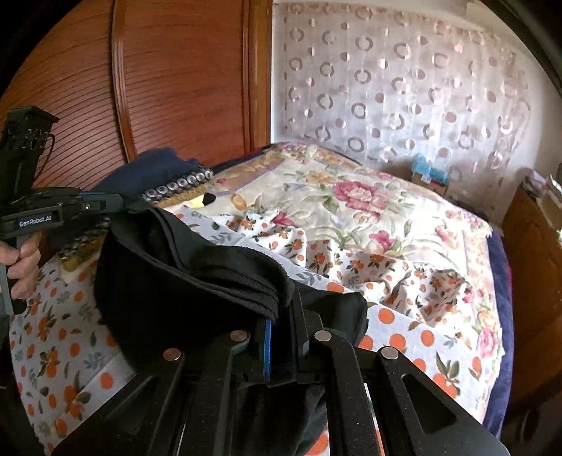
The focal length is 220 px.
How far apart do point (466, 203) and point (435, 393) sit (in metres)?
1.910

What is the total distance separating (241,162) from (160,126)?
0.441 metres

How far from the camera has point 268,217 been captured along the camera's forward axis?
2.329ft

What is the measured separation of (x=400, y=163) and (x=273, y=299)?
1813 mm

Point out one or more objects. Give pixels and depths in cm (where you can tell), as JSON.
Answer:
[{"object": "wooden panel wall", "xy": [176, 77], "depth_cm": 61.9}, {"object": "black garment", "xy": [176, 291]}]

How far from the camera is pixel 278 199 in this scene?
0.825 metres

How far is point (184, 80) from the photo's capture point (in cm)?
65.6

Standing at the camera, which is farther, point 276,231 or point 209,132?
point 209,132

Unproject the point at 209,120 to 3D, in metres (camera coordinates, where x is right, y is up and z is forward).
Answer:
(-0.321, 0.553, 0.869)

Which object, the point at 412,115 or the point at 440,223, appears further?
the point at 412,115

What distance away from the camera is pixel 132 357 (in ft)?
0.443

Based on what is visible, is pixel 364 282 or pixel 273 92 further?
pixel 273 92

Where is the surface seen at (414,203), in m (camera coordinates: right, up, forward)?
(0.617, 0.169, 0.860)

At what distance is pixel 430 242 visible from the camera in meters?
0.671

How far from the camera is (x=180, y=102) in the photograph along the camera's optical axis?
70.2 centimetres

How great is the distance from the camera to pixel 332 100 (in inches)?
59.65

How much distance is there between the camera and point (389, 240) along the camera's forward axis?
674 mm

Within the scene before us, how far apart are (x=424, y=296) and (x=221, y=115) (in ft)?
3.585
